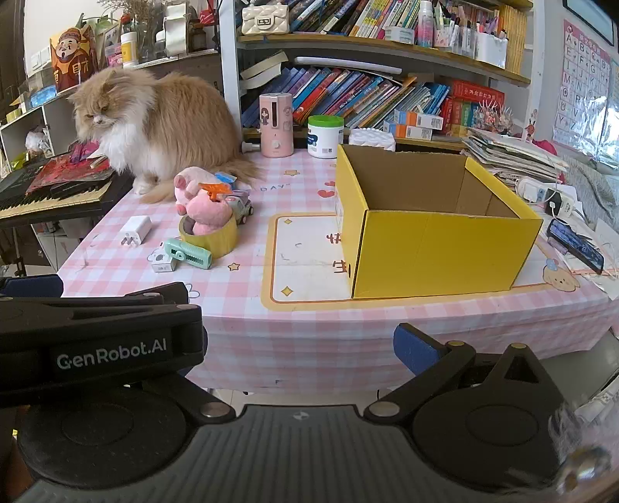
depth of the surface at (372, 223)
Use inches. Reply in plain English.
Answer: The estimated depth of the surface at (372, 223) from the camera is 10.7 inches.
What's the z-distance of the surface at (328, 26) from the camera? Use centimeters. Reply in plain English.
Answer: From the viewpoint of this photo, the surface at (328, 26) is 63.4 centimeters away.
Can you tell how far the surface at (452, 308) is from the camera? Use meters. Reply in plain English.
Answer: The camera is separated from the surface at (452, 308) by 0.322 meters.
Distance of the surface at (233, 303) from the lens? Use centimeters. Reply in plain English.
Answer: The distance between the lens and the surface at (233, 303) is 33.7 centimeters.
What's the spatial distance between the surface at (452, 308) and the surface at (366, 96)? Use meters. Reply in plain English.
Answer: The distance of the surface at (452, 308) from the surface at (366, 96) is about 0.706 meters.
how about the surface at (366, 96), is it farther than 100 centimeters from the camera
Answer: Nope.
